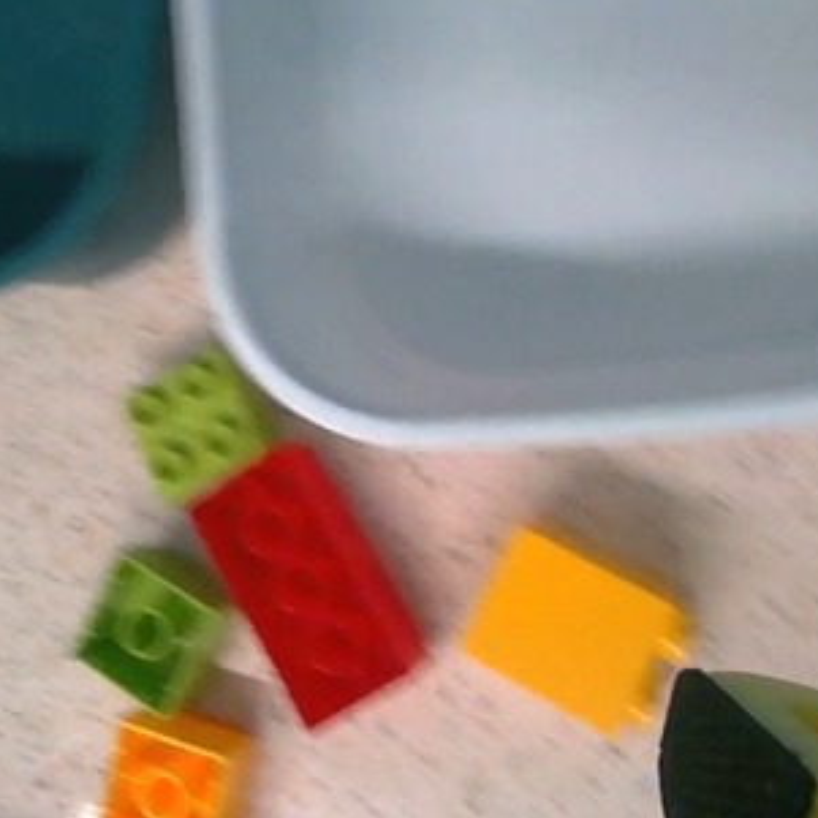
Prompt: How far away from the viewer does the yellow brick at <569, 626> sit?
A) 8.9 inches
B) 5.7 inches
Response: A)

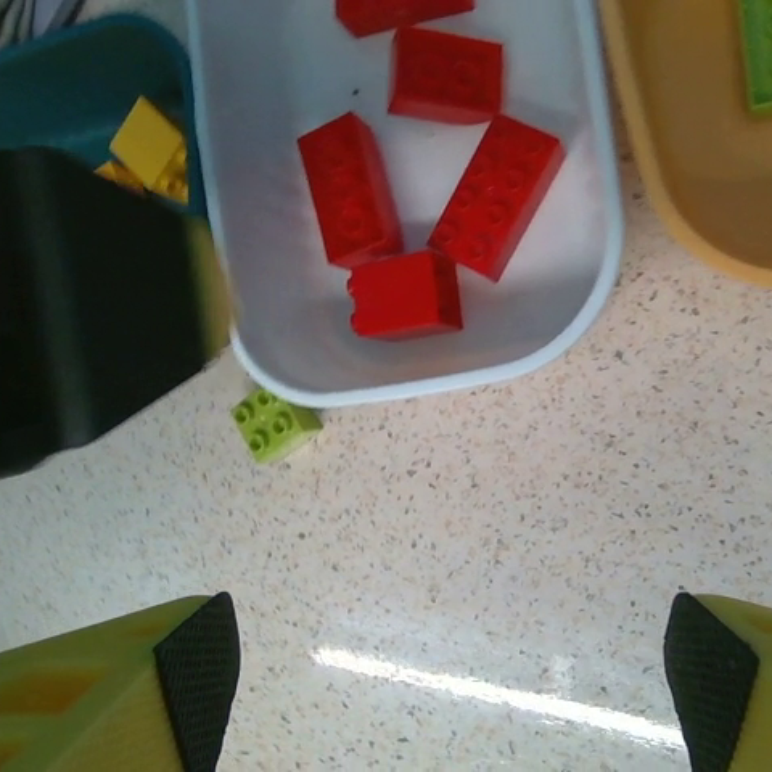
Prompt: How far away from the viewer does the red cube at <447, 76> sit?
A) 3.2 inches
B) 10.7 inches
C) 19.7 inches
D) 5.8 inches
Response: B)

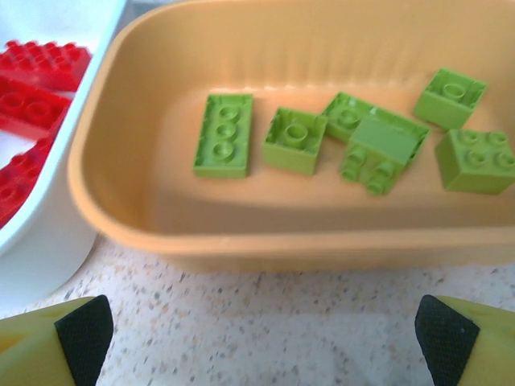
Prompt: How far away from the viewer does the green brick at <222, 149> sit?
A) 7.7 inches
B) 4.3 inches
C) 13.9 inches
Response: A)

